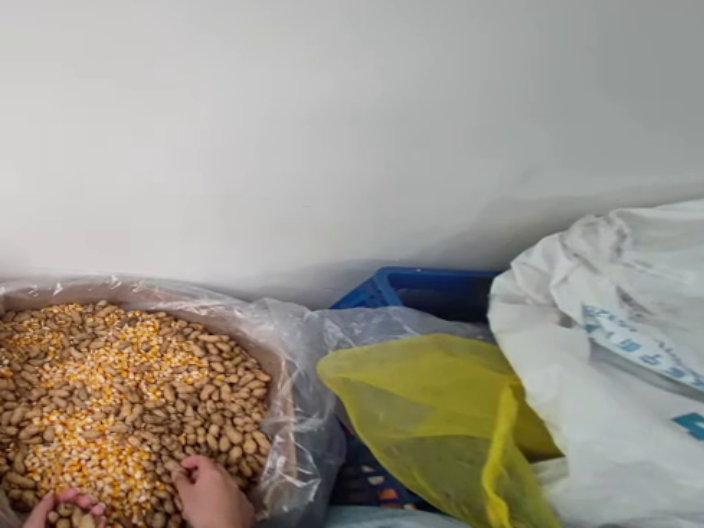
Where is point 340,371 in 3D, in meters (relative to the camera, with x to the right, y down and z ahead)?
(-0.006, 0.166, 0.633)

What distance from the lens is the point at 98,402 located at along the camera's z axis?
1.762ft

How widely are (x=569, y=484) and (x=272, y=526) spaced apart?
25.3cm

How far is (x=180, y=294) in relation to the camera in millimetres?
714

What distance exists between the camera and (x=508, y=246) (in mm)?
803

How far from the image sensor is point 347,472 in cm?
75.3

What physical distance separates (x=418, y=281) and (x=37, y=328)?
1.749 feet

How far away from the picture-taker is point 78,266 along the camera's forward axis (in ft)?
2.098

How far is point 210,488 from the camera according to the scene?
0.481m

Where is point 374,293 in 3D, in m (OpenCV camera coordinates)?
(0.030, 0.053, 0.747)

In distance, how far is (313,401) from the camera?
65.5cm

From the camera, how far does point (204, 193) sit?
0.628 meters

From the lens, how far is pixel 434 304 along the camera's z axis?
0.859 m

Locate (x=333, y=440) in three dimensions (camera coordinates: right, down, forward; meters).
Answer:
(-0.012, 0.285, 0.656)
